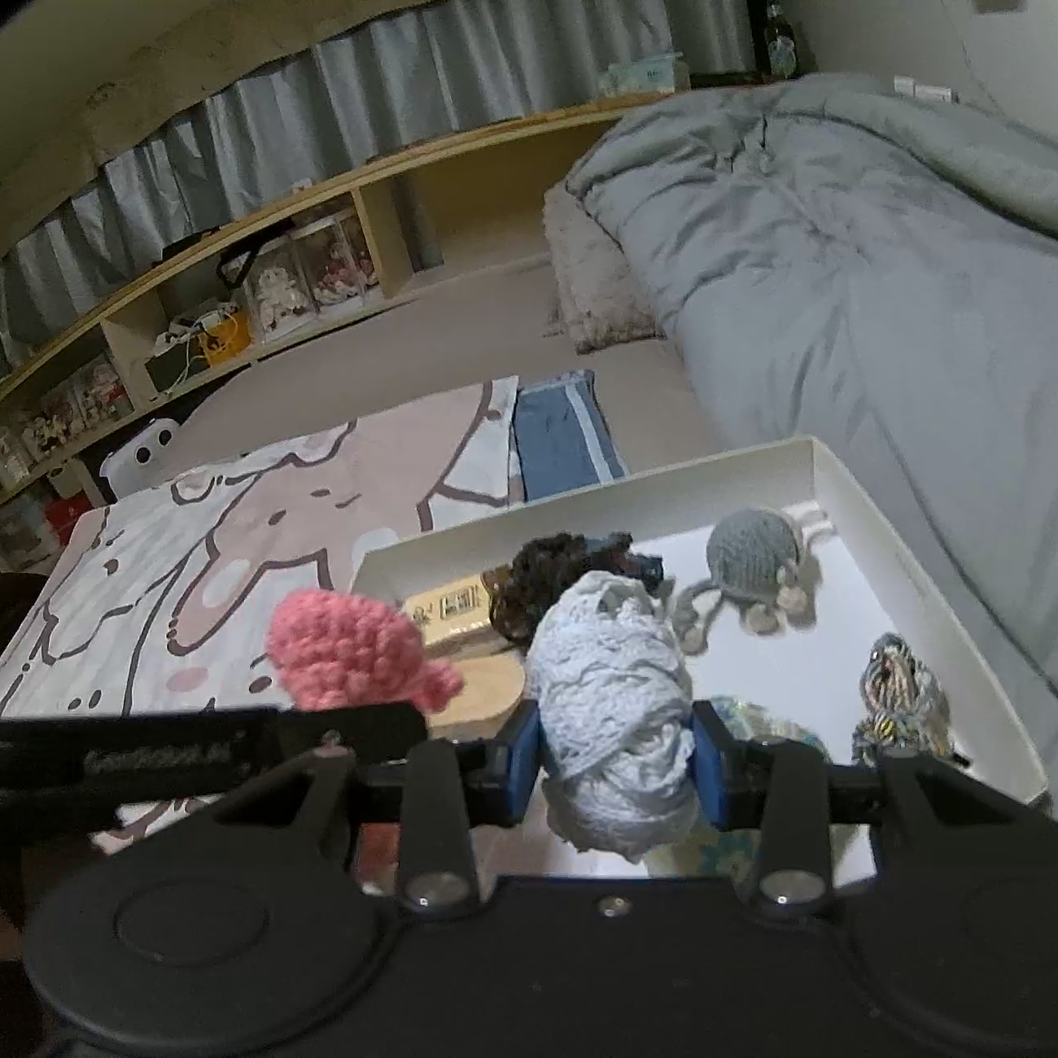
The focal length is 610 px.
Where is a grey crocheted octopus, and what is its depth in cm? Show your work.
Pixel: (754, 548)
Edges: (680, 592), (805, 558)
Size in pixels = sqrt((805 - 680)^2 + (592 - 558)^2) = 130 px
Physical size: about 7.2 cm
Depth = focal length * physical size / size in pixels = 610 * 7.2 / 130 = 33.8 cm
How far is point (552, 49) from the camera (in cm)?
98.8
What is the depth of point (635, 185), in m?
0.66
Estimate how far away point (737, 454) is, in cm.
38.0
